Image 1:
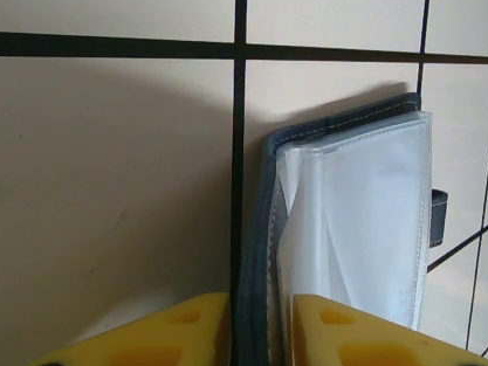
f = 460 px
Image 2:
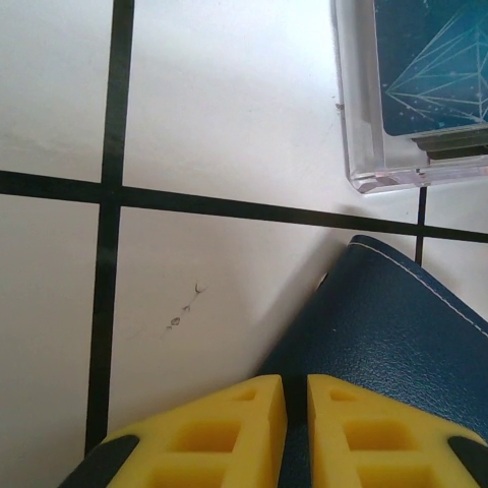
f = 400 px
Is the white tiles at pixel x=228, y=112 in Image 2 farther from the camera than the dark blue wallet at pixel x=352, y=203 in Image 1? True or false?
False.
